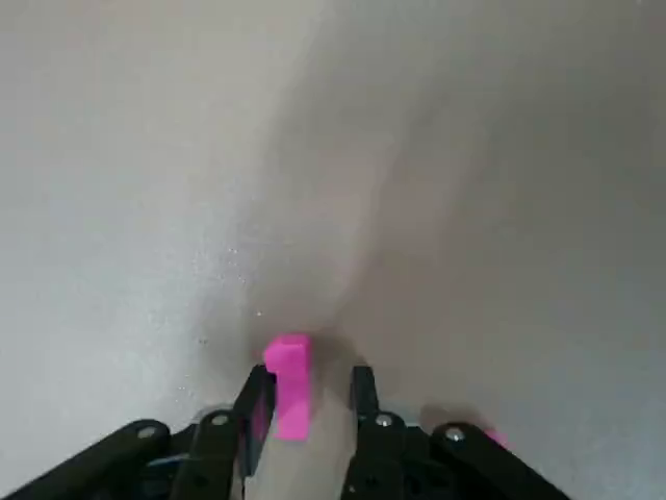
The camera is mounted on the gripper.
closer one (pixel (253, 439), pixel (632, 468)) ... pixel (253, 439)
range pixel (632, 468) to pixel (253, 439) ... 0.152 m
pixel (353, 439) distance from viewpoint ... 0.161 m
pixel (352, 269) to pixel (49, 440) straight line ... 0.142 m
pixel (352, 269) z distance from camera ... 0.152 m
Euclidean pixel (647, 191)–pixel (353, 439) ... 0.145 m
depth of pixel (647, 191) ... 0.146 m
